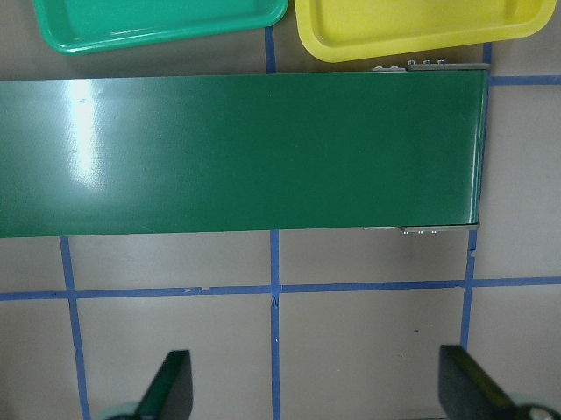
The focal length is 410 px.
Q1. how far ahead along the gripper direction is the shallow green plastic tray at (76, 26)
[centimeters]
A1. 29.1 cm

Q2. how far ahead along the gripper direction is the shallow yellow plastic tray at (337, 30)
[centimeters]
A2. 30.0 cm

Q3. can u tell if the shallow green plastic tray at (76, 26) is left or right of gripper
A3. left

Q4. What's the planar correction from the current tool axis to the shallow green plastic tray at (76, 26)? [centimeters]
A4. 22.9 cm to the left / 22.0 cm up

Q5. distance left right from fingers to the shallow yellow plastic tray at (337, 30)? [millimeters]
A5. 46 mm to the right

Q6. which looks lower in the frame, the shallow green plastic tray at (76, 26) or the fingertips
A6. the fingertips

